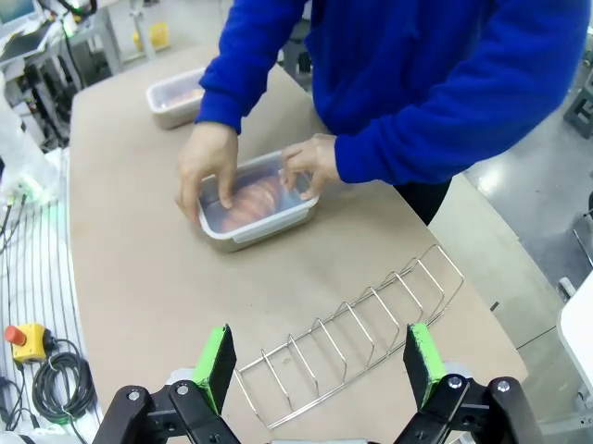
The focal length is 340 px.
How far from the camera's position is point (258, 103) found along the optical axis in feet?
2.439

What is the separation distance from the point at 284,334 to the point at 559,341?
1.568m

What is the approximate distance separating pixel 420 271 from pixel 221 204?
1.118ft

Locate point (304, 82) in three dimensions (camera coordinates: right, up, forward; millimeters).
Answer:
(56, 1098, 2323)

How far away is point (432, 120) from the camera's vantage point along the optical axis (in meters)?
0.357

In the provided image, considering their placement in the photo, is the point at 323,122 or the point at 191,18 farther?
the point at 191,18

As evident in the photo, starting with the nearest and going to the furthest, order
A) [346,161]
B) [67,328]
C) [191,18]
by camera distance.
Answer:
1. [346,161]
2. [67,328]
3. [191,18]

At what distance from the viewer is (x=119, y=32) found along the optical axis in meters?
2.739

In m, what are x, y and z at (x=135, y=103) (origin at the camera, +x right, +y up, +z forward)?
(-0.425, 0.337, 0.771)

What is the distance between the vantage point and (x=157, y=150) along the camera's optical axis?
66.5cm

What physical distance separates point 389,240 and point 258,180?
244 mm

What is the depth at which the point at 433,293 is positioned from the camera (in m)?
0.479

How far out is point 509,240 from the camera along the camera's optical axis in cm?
155.3

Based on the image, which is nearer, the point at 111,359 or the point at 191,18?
the point at 111,359

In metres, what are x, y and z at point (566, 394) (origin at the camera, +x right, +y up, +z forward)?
(1.276, -0.776, 1.074)

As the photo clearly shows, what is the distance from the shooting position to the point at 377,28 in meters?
0.422

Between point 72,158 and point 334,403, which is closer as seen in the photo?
point 334,403

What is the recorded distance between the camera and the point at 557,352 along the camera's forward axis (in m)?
1.193

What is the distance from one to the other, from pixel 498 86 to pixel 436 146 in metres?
0.108

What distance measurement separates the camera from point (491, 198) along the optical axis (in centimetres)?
174.1

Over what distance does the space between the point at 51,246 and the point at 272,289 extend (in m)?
0.626

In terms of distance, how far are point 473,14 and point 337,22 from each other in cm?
22.6

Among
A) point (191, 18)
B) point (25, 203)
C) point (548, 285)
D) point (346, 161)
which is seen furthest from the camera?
point (191, 18)
